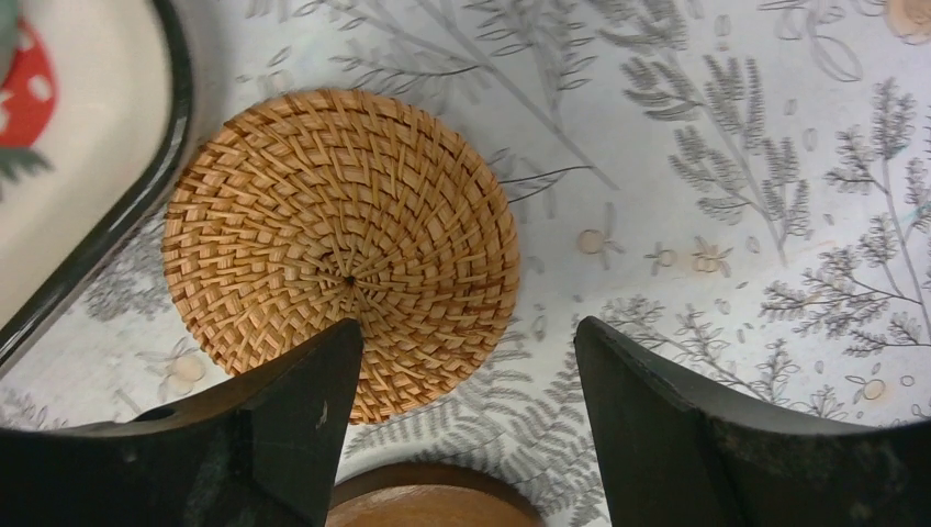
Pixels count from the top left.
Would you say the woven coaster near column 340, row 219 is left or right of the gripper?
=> Left.
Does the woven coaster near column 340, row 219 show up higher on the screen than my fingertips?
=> Yes.
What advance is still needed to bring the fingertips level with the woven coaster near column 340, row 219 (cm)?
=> 2.0 cm.
